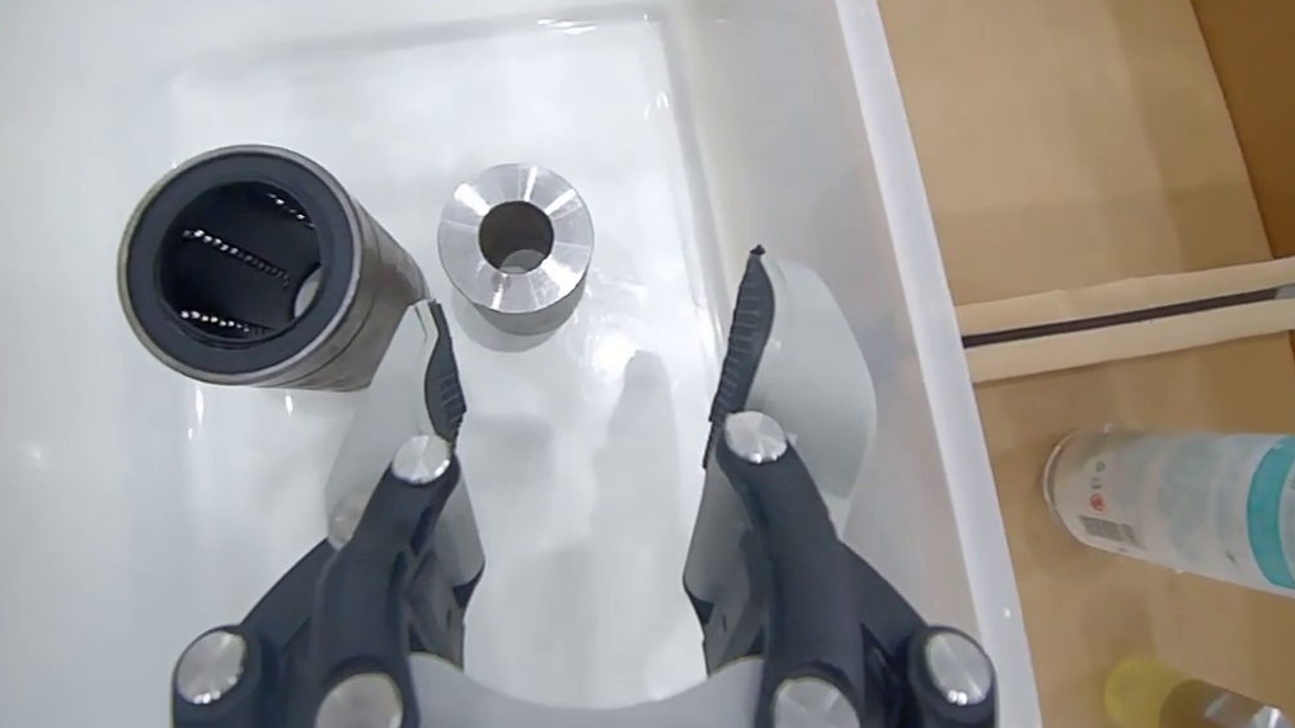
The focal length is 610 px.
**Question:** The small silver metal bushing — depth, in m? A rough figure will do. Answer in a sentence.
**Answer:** The small silver metal bushing sits about 0.16 m away.

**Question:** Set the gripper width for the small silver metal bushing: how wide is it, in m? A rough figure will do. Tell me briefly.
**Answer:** Something like 0.04 m.

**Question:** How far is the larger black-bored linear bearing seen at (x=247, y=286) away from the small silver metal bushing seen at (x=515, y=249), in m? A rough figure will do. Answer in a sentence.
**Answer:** I'd say 0.07 m.

